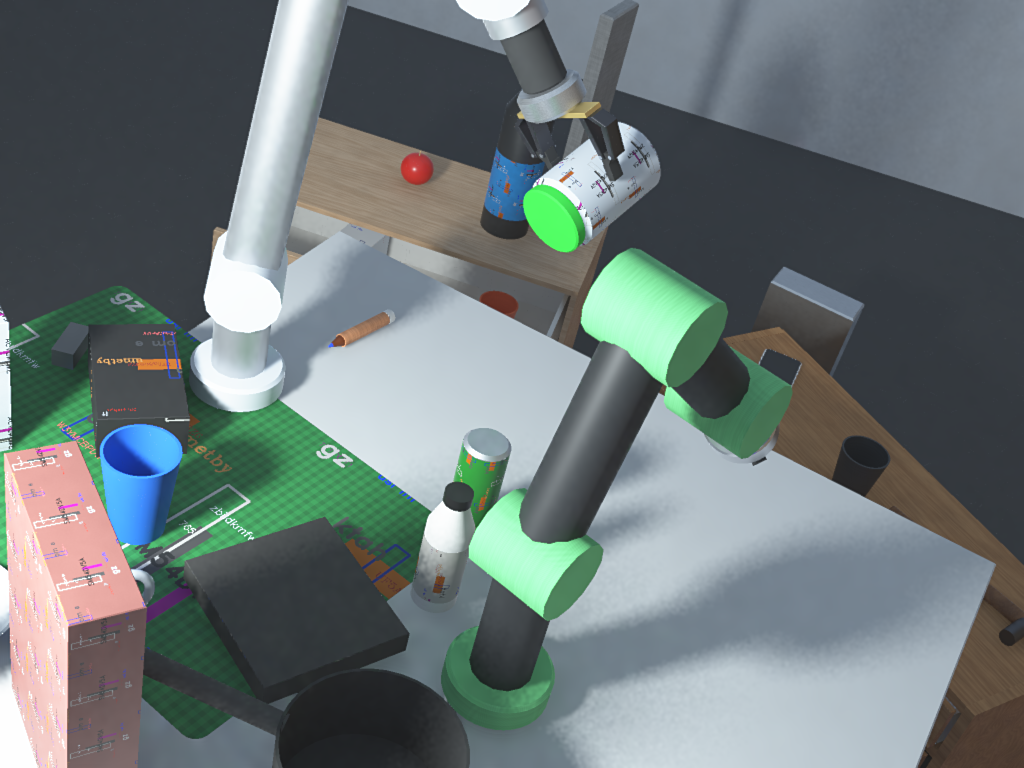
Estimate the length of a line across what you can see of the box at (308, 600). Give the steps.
Actual size ≈ 16.6 cm
Endpoints: (218, 635), (368, 577)
Size in the image = sqrt((368 - 218)^2 + (635 - 577)^2) = 161 px
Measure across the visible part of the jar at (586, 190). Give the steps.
Actual size ≈ 15.8 cm
Endpoints: (536, 233), (647, 140)
Size in the image = sqrt((647 - 536)^2 + (233 - 140)^2) = 145 px
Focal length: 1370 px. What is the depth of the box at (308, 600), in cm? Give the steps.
Depth = focal length * actual size / size in the image = 1370 * 16.6 / 161 = 141.3 cm
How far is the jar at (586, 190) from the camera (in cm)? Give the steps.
Depth = focal length * actual size / size in the image = 1370 * 15.8 / 145 = 149.3 cm
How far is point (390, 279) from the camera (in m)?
1.899
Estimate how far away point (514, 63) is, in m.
1.422
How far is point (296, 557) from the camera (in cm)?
142.7
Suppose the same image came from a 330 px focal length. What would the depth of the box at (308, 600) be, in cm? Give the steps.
Depth = focal length * actual size / size in the image = 330 * 16.6 / 161 = 34.0 cm
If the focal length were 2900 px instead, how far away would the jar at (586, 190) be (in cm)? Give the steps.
Depth = focal length * actual size / size in the image = 2900 * 15.8 / 145 = 316.0 cm
